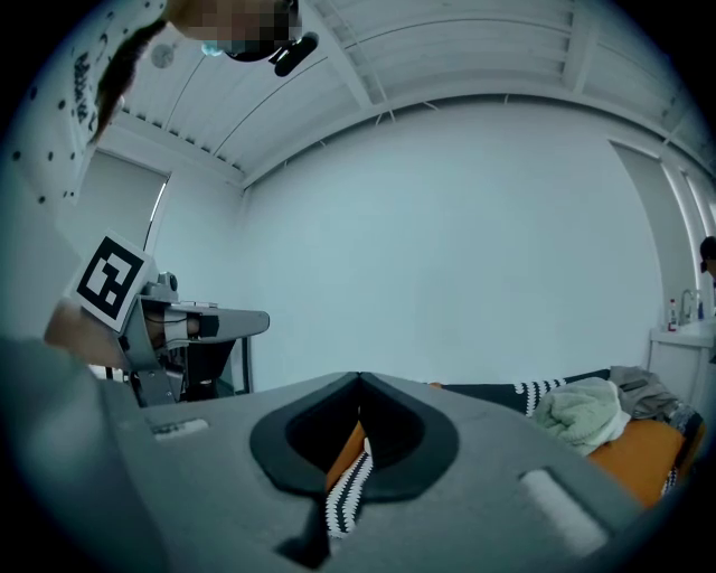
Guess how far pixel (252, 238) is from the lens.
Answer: 166.6 centimeters or so.
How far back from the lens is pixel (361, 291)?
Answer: Looks like 100.4 centimeters.
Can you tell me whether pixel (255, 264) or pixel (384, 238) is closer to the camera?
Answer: Pixel (384, 238) sits closer.
